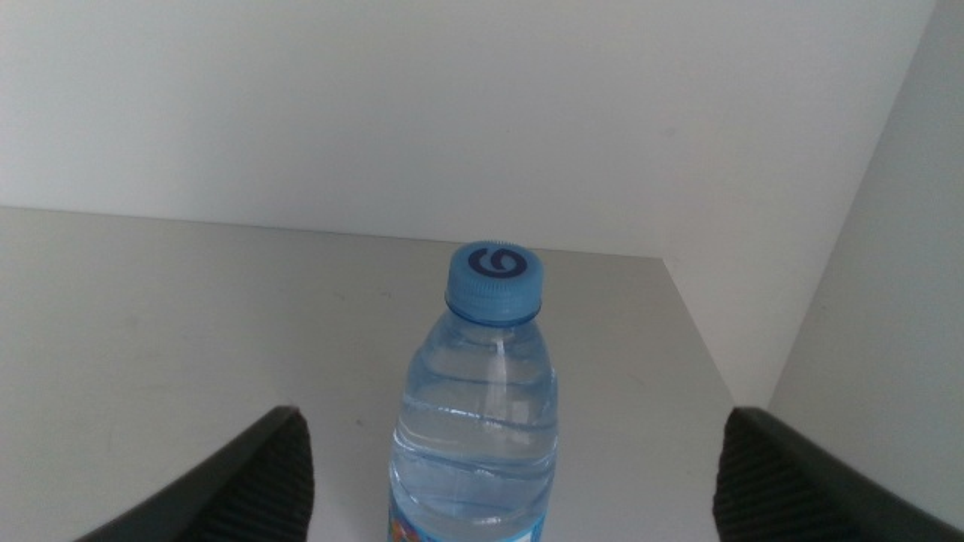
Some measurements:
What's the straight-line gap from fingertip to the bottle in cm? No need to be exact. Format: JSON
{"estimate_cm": 12}
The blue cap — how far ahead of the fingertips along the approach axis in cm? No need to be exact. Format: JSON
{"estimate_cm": 9}
